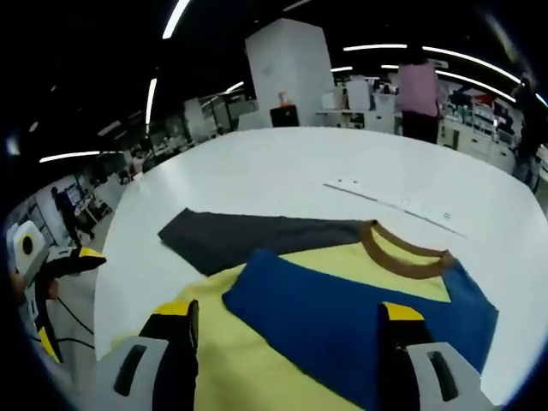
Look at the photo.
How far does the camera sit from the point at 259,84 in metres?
2.460 meters, roughly.

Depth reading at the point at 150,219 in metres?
Maybe 0.414 meters.

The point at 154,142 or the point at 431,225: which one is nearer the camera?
Pretty sure it's the point at 431,225.

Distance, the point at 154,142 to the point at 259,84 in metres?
Just about 3.319 meters.

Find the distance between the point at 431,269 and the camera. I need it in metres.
The point at 431,269 sits about 0.155 meters away.

